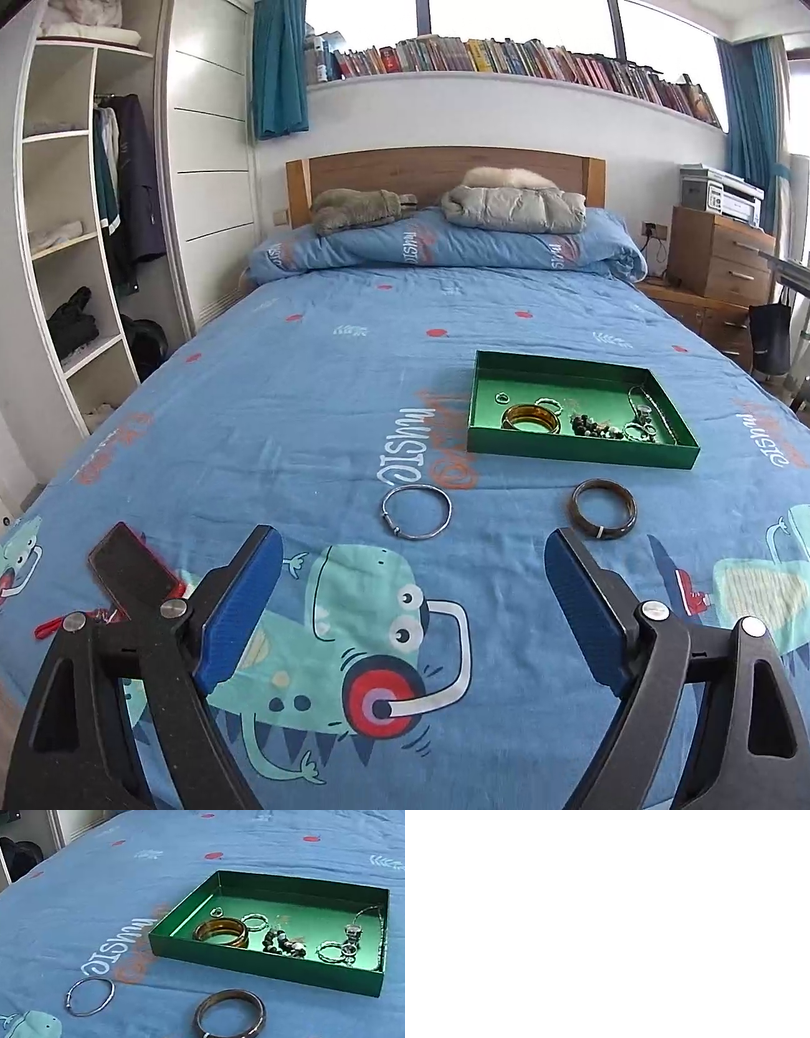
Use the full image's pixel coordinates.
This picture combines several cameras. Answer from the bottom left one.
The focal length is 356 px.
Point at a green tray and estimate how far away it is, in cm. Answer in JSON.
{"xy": [268, 968], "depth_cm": 41.4}
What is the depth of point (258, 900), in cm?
58.5
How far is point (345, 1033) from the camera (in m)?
0.340
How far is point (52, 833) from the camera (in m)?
1.499
